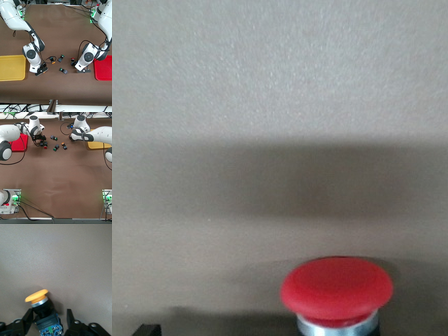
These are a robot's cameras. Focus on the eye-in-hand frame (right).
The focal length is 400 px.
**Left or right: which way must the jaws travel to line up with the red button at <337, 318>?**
right

